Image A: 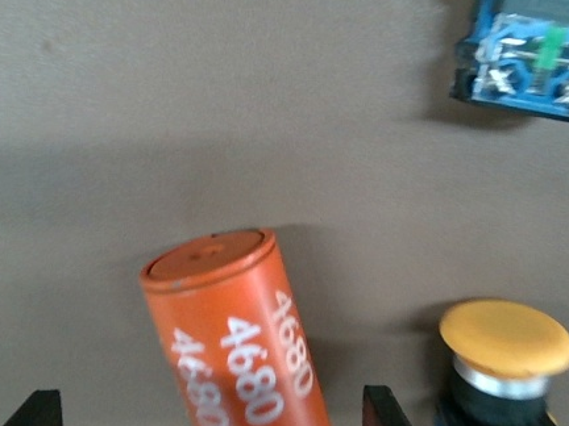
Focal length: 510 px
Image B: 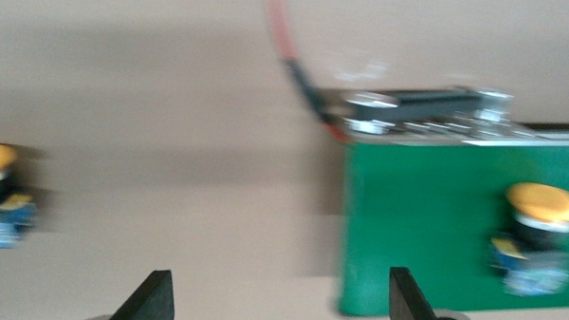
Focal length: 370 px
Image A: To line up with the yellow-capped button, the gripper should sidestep right.
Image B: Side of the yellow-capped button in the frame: right.
